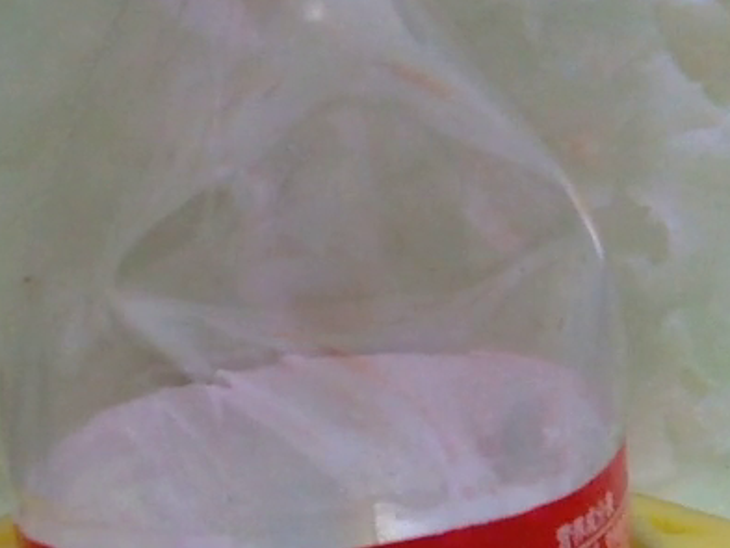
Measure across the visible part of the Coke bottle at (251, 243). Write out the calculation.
Physical span ≈ 8.3 cm
Opposite edges: (56, 243), (599, 243)
Apparent span = 599 - 56 = 543 px
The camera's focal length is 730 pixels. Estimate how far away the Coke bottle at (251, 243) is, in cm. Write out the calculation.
Distance from the camera = focal length × physical span / apparent span = 730 × 8.3 / 543 = 11.2 cm
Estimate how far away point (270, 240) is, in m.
0.103
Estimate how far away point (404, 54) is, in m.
0.108
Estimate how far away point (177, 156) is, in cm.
10.5
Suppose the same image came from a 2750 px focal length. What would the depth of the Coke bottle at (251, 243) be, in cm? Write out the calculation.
Distance from the camera = focal length × physical span / apparent span = 2750 × 8.3 / 543 = 42.0 cm
